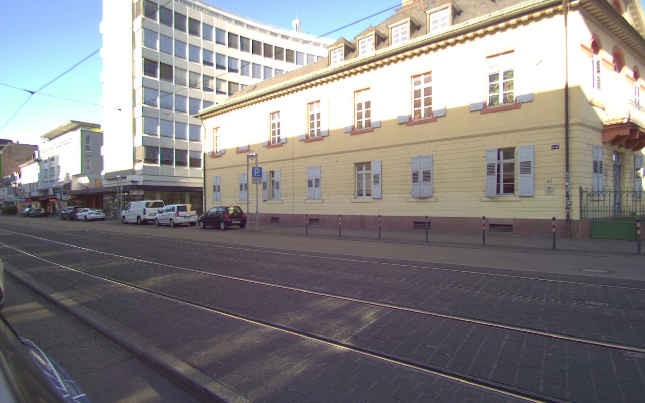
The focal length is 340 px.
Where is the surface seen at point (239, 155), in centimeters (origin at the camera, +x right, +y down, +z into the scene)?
(-602, -339, 2583)

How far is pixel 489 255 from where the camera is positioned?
31.0ft

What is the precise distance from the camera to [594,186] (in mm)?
13366

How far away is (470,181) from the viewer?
15131mm

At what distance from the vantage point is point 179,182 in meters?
40.4

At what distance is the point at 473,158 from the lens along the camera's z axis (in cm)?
1506

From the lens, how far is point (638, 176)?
1645cm

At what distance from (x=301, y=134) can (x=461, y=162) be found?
10.1 meters

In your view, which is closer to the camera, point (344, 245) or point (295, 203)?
point (344, 245)

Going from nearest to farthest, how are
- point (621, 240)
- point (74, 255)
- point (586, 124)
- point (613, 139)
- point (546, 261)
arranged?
point (546, 261)
point (74, 255)
point (621, 240)
point (586, 124)
point (613, 139)

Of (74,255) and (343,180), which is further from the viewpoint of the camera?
(343,180)

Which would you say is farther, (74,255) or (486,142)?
(486,142)

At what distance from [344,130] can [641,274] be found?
14809 mm

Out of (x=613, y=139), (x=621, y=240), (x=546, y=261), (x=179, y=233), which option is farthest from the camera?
(x=179, y=233)

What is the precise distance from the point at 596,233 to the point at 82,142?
5983cm

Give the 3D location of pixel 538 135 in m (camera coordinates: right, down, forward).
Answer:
(8.89, -2.56, 13.52)

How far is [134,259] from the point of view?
9.12m

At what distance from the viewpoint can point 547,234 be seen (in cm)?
1326

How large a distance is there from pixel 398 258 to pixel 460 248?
11.4 feet

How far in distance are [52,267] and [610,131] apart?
64.5 ft

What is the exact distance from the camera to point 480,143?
14.9m

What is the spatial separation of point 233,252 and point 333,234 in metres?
7.38

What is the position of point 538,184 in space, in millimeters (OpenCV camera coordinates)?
(8894, -628, 13516)
